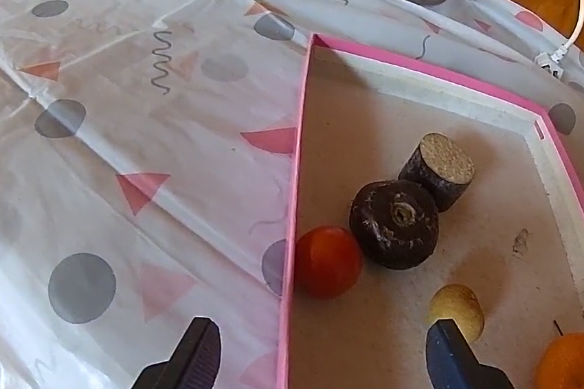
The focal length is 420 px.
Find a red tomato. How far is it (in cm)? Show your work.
Position in the image: (326, 255)
Endpoints: (328, 226), (328, 297)
Size in pixels = 297 - 226 = 71 px
Physical size ≈ 2.8 cm
Distance = focal length * physical size / size in pixels = 420 * 2.8 / 71 = 16.6 cm
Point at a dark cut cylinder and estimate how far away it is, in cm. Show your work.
Position in the image: (441, 168)
Endpoints: (415, 150), (464, 190)
Size in pixels = sqrt((464 - 415)^2 + (190 - 150)^2) = 63 px
Physical size ≈ 3.2 cm
Distance = focal length * physical size / size in pixels = 420 * 3.2 / 63 = 21.3 cm
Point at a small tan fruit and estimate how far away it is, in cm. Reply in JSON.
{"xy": [453, 301], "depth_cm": 17.2}
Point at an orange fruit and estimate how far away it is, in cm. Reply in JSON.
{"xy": [574, 376], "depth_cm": 15.5}
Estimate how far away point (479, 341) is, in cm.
18.8
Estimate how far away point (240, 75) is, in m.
0.255
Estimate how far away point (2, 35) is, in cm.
21.9
